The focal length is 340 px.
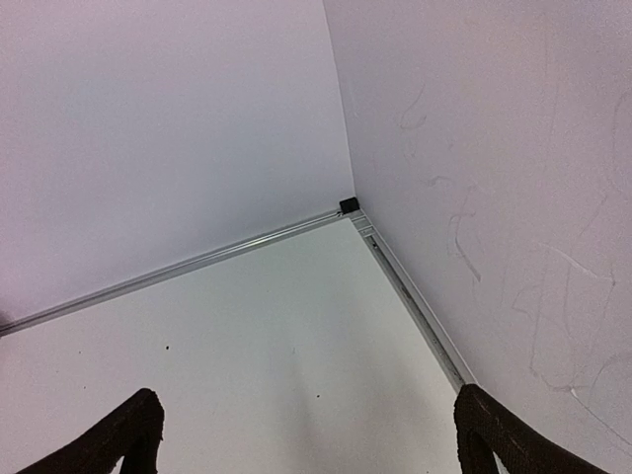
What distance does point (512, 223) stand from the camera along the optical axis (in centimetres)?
19.9

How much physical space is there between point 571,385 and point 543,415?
5.2 centimetres

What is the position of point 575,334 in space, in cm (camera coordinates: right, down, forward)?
(16.1, 5.8, 15.6)

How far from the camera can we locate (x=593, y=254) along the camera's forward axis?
0.435ft

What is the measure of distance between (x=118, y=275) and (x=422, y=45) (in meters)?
0.575

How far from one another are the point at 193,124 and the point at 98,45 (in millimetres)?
178

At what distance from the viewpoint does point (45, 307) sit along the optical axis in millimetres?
535

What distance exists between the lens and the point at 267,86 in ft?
1.429

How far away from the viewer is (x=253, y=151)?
48.7 centimetres

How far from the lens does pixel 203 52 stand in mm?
385

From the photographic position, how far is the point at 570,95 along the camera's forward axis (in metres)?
0.118

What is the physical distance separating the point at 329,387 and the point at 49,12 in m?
0.574

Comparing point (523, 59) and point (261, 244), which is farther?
point (261, 244)

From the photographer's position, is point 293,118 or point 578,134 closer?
point 578,134

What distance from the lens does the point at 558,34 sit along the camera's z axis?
10.8 cm

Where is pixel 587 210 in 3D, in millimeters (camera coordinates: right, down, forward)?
(140, -13, 131)

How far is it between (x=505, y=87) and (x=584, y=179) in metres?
0.071

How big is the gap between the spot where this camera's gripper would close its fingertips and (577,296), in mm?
163

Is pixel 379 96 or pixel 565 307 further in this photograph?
pixel 379 96

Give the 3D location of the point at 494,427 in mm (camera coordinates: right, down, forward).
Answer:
(47, 48, 69)

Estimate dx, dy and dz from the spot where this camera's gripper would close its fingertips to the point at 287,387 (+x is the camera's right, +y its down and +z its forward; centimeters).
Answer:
(-2.4, 10.7, 24.1)

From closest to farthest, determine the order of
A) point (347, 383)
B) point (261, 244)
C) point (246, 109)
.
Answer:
point (347, 383)
point (246, 109)
point (261, 244)

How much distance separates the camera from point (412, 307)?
379 millimetres

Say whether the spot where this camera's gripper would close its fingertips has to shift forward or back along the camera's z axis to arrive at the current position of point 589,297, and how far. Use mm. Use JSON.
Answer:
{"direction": "forward", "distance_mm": 47}

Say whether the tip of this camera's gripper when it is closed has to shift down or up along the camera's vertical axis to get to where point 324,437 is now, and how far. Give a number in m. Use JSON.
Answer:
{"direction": "down", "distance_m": 0.139}

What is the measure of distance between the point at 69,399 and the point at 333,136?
21.77 inches

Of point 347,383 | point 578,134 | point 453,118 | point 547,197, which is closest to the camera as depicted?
point 578,134
